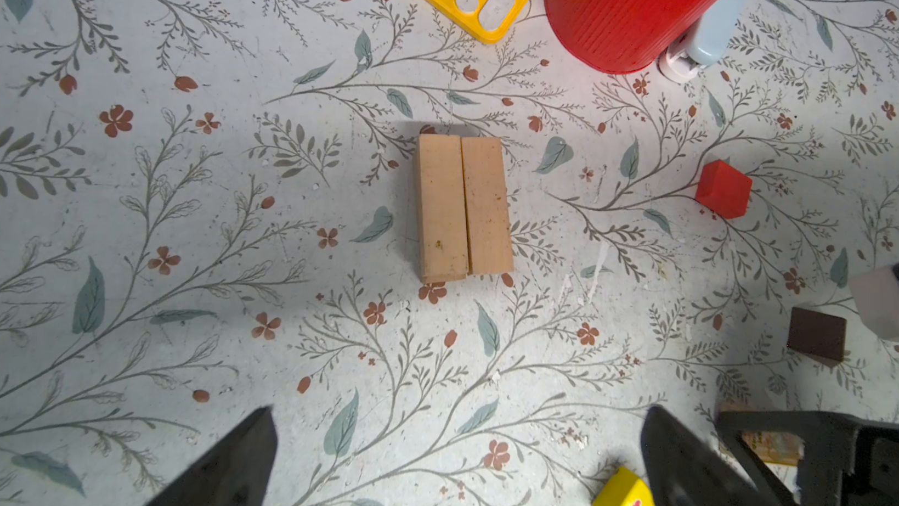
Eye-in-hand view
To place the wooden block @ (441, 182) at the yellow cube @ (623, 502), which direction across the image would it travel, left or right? Right.
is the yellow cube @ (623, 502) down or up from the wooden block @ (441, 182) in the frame Down.
